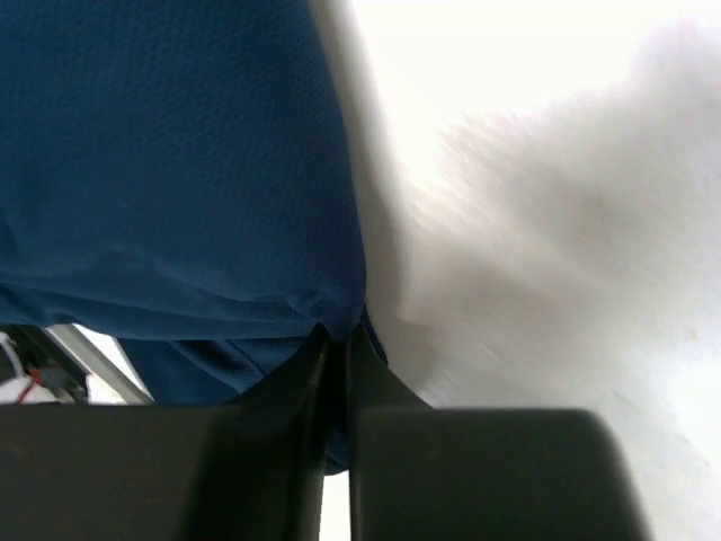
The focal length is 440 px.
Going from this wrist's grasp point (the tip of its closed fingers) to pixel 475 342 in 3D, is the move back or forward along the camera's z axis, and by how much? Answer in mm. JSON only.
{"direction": "back", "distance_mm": 22}

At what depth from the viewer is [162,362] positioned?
205mm

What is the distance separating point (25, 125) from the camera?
14.2cm

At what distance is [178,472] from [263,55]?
0.100m

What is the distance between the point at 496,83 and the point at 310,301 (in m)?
0.077

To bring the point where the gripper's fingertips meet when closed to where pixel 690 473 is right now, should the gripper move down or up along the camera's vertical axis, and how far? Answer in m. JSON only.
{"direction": "down", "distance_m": 0.033}

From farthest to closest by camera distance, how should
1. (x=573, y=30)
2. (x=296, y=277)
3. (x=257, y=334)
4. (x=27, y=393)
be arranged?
(x=27, y=393), (x=257, y=334), (x=296, y=277), (x=573, y=30)

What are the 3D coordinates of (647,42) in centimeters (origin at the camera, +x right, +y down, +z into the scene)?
(5.1, -4.2, 7.8)

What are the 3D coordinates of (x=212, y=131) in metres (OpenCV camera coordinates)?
(-0.039, -0.039, 0.117)

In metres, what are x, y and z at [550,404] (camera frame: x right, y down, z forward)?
(0.053, 0.036, 0.124)

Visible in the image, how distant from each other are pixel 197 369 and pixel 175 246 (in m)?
0.073

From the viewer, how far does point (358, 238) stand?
5.02 inches

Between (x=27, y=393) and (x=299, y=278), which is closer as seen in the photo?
(x=299, y=278)

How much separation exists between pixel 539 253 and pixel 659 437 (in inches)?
2.25

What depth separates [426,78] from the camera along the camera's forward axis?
10.1 centimetres

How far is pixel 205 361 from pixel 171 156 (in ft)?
0.291

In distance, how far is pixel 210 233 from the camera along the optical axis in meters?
0.134

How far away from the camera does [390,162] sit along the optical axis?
0.382 feet

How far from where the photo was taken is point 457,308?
0.413ft

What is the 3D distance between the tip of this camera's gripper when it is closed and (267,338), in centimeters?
3.2

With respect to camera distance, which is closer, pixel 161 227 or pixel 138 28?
pixel 138 28

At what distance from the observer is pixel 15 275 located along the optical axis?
7.39 inches

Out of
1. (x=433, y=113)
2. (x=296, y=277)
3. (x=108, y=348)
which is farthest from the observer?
(x=108, y=348)

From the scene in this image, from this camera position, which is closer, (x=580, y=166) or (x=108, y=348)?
(x=580, y=166)

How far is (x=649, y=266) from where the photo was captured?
9.4 centimetres

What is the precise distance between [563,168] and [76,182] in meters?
0.149

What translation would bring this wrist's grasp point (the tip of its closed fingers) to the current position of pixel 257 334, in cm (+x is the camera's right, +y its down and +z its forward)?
(-3.1, 0.4, 0.8)
